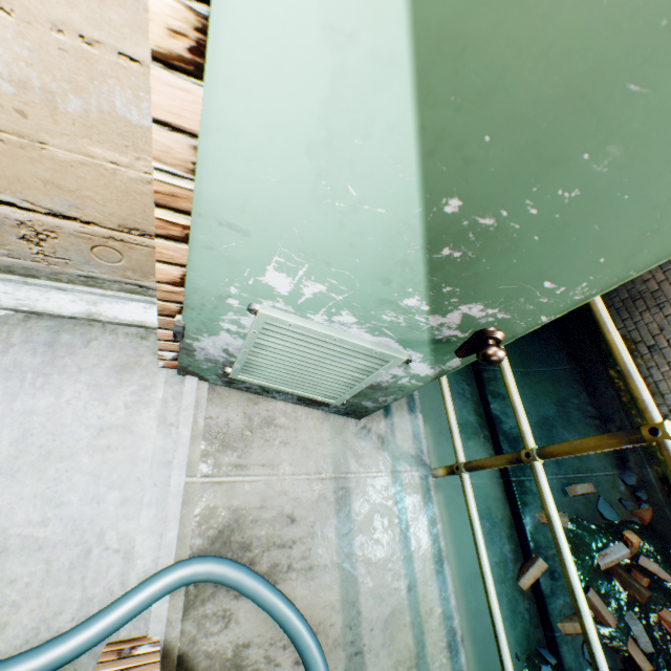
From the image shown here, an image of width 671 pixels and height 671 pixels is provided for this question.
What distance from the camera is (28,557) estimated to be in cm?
125

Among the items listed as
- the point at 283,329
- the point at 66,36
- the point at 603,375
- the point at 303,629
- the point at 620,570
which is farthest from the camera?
the point at 603,375

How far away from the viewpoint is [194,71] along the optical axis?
60 centimetres

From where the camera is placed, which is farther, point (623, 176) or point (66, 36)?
point (66, 36)

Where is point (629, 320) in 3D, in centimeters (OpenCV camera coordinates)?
(349, -18, 398)

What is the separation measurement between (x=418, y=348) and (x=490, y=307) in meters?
0.32

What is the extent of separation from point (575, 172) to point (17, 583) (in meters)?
2.09

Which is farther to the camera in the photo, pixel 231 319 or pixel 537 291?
pixel 231 319

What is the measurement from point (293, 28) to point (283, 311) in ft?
2.50

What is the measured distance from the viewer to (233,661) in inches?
53.4

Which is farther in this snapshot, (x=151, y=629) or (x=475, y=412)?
(x=475, y=412)

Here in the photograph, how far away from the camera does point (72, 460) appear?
1.42 meters

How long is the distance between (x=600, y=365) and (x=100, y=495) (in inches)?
198

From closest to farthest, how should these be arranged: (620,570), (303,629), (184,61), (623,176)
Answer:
(184,61) < (623,176) < (303,629) < (620,570)

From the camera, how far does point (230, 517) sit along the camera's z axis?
5.16 feet

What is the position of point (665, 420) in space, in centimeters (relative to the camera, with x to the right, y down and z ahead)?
(113, 29, 115)

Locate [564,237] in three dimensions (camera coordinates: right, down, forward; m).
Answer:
(0.53, -0.23, 0.78)

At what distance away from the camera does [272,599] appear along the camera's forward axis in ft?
4.70

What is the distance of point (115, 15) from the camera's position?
754mm

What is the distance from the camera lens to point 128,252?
4.63ft

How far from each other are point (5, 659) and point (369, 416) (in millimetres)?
1736

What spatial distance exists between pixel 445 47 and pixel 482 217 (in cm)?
34

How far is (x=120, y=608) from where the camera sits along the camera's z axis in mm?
1228
